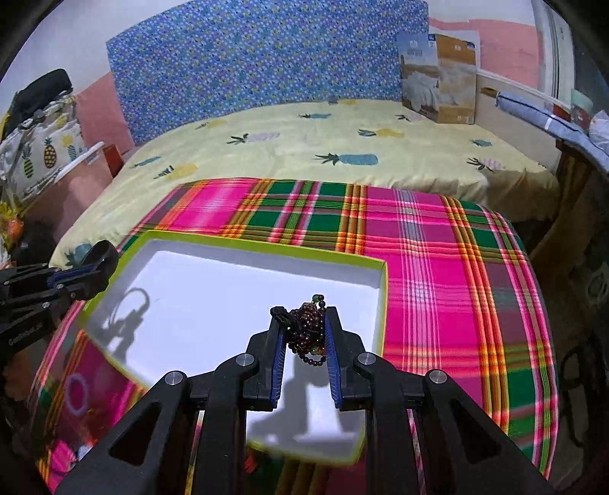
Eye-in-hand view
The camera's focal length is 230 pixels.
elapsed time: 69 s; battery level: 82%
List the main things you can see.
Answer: Black gripper, beaded item, white tray with green rim, plaid cloth, bed, pineapple-print sheet, cardboard box, pineapple-print bag
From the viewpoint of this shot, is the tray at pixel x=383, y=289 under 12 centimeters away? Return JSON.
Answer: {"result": false}
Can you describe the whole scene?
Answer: In a bedroom, a surface covered with a bright pink, green and yellow plaid cloth holds a white tray with a green rim. A black gripper holds a beaded item over the tray, and another black robotic device is at the left. Behind them is a bed with a pineapple-print sheet, with a cardboard box on it and a blue patterned panel against the wall.
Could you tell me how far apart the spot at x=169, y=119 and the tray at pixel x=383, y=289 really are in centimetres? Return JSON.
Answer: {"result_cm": 147.3}
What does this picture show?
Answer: A black gripper holds a small bunch of dark beads above a white, green-rimmed tray on a plaid cloth, with a bed behind it.
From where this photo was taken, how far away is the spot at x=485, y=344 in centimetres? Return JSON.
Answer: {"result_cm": 14.5}
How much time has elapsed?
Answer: The elapsed time is 69 s.
